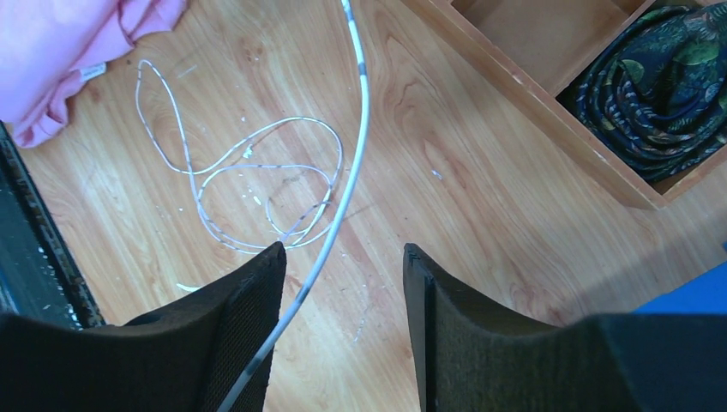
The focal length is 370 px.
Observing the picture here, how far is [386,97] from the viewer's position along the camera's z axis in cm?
28.6

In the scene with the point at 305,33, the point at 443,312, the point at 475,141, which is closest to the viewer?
the point at 443,312

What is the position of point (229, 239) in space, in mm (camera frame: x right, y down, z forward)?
(-116, 31, 327)

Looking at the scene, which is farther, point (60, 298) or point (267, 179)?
point (60, 298)

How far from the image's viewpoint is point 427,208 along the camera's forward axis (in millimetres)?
284

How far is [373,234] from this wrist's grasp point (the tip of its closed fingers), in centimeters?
14.7

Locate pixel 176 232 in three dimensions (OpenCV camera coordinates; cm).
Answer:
(-17.1, 2.6, 34.0)

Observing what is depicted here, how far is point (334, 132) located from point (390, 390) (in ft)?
0.70

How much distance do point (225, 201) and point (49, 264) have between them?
0.734ft

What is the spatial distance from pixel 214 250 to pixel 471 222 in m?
0.22

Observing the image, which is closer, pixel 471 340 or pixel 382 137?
pixel 471 340

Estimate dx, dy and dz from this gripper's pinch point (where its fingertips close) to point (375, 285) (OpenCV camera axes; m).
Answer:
(0.018, 0.046, 0.149)

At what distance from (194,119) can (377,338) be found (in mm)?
248

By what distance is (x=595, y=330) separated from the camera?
3.5 centimetres

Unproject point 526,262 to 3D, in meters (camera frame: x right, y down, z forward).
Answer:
(0.122, 0.043, 0.269)

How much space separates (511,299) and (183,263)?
285mm

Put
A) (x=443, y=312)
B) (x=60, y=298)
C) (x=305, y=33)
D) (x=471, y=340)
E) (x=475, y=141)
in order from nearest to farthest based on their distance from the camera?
1. (x=471, y=340)
2. (x=443, y=312)
3. (x=475, y=141)
4. (x=305, y=33)
5. (x=60, y=298)

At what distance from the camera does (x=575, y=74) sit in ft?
0.69

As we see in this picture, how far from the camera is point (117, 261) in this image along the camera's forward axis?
0.36m

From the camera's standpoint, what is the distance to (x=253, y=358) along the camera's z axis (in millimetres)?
101

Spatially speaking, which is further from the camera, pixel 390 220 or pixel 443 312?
pixel 390 220

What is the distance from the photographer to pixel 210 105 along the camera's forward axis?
0.32m

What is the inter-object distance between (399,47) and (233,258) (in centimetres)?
22.5

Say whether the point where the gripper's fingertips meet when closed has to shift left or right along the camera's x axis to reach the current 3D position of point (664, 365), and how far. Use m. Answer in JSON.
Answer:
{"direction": "right", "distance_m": 0.031}

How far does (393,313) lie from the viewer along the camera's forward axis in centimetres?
29.6

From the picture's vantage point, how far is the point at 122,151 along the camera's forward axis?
1.146ft

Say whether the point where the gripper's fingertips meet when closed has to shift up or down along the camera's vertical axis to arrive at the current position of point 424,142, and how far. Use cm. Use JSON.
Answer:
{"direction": "up", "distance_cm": 6.6}
